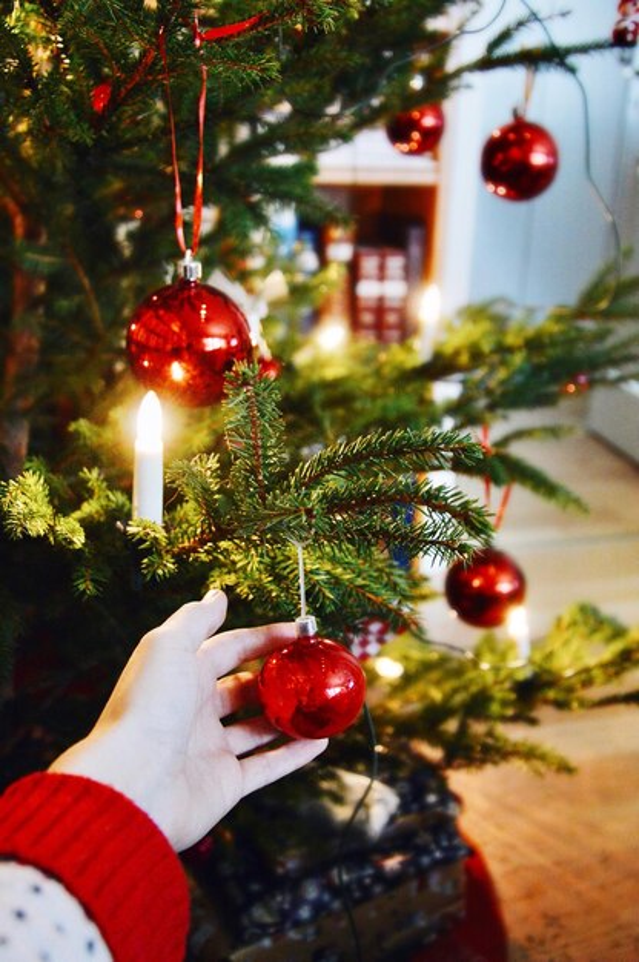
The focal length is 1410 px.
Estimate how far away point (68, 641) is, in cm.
111.3
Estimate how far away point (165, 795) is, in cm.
93.6
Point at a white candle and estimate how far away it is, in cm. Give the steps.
Location: (149, 461)
Endpoints: (148, 520), (149, 391)
Apparent size = √((149 - 148)² + (520 - 391)²) = 129 px
Real size ≈ 9.0 cm
Distance from the camera = focal length · real size / apparent size = 1410 · 9.0 / 129 = 98.4 cm
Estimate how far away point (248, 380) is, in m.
0.895
